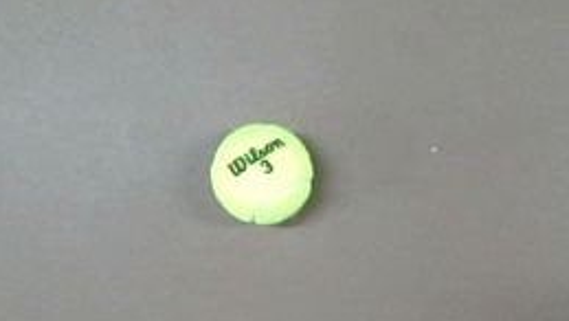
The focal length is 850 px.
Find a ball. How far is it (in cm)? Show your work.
Pixel: (260, 172)
Edges: (212, 174), (313, 174)
Size in the image = 313 - 212 = 101 px
Actual size ≈ 6.7 cm
Depth = focal length × actual size / size in the image = 850 × 6.7 / 101 = 56.4 cm
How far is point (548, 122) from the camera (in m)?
0.61
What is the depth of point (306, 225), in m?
0.62
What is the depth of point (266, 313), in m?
0.63
